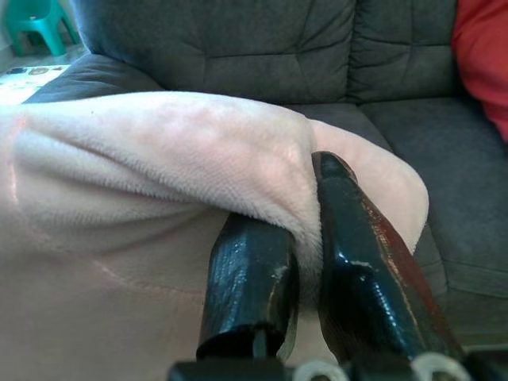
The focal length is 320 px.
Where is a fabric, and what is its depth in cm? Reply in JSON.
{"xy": [267, 51], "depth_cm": 79.4}
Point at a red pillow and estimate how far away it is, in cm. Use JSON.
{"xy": [480, 32], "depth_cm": 75.4}
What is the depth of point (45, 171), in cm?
7.4
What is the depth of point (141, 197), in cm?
7.1
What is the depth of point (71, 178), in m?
0.072
